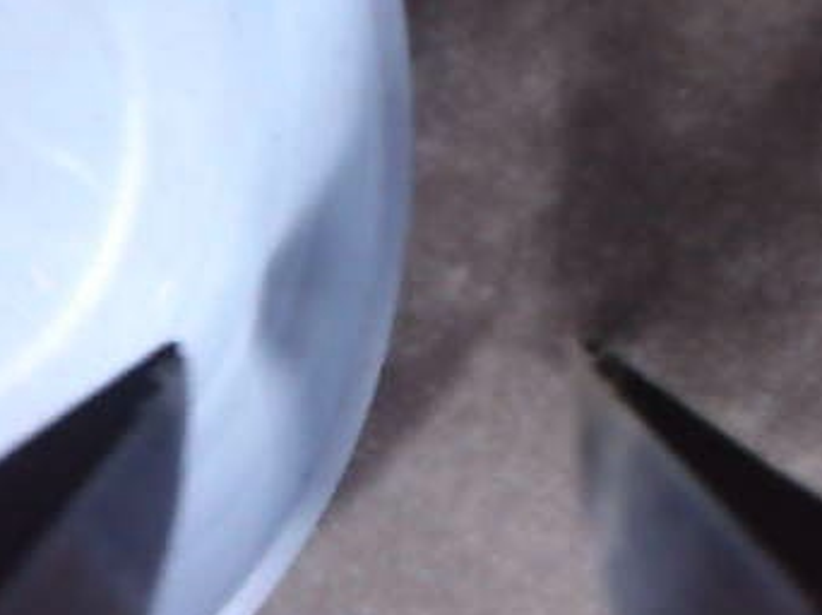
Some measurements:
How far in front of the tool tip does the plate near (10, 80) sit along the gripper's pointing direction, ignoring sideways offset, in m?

Estimated 0.034 m.

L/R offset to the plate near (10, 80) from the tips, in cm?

It's 5.5 cm left.

